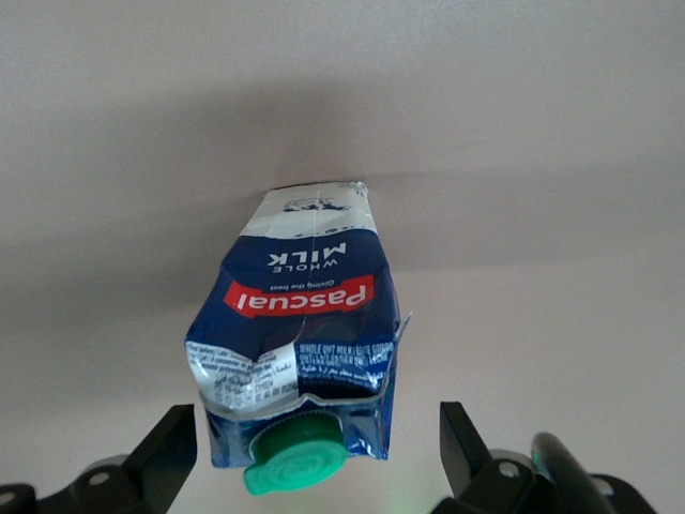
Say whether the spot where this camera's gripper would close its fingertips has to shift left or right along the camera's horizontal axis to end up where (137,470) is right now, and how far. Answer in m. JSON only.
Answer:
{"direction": "left", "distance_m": 0.046}

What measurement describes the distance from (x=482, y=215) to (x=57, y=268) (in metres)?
0.341

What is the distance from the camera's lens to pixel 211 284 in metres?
0.341

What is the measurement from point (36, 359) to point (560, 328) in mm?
475

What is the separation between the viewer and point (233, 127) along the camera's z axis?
28.5cm

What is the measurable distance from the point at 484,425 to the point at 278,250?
33.7cm

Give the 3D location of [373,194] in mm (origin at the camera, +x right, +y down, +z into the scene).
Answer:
(21, -48, 307)

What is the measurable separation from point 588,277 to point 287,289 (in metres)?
0.289

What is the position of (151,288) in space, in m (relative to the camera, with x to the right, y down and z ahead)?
(-0.161, 0.025, 0.343)

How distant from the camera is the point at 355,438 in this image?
0.472 ft

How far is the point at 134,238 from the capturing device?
0.322 m

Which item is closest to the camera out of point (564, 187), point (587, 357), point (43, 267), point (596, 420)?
point (564, 187)

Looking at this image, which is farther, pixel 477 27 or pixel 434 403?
pixel 434 403

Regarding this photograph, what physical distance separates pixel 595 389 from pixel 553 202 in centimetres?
20.9

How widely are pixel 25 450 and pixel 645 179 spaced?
63.1 centimetres

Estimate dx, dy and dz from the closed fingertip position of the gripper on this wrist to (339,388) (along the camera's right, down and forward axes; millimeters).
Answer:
(9, -20, -37)

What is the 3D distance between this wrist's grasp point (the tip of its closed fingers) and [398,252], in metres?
0.185

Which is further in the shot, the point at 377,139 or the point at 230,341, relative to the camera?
the point at 377,139

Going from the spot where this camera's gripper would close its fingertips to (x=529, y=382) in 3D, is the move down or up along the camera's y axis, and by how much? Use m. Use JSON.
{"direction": "down", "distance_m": 0.059}

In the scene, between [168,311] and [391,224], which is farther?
[168,311]

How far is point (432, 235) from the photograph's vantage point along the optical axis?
32.2 cm

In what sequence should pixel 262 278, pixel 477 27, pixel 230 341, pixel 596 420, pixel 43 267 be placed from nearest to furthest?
pixel 230 341 → pixel 262 278 → pixel 477 27 → pixel 43 267 → pixel 596 420

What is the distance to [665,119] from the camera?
28.3 cm

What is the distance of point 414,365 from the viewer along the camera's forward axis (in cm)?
38.3

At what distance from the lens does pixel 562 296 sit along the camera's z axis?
34.9cm

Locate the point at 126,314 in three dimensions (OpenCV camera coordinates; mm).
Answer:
(-188, 48, 355)

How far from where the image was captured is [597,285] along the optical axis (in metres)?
0.344
